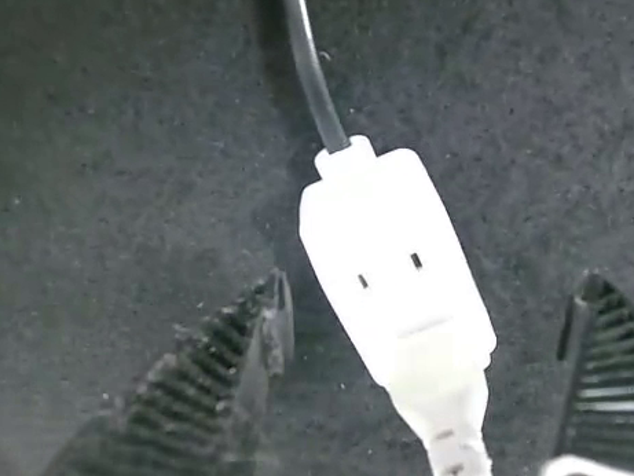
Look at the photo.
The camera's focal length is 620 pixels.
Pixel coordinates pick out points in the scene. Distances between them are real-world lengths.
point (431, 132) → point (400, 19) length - 2.5cm
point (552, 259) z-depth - 15.0cm
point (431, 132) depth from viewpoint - 13.4cm
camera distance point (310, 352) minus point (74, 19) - 4.1cm
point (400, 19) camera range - 12.2cm
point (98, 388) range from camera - 16.6cm
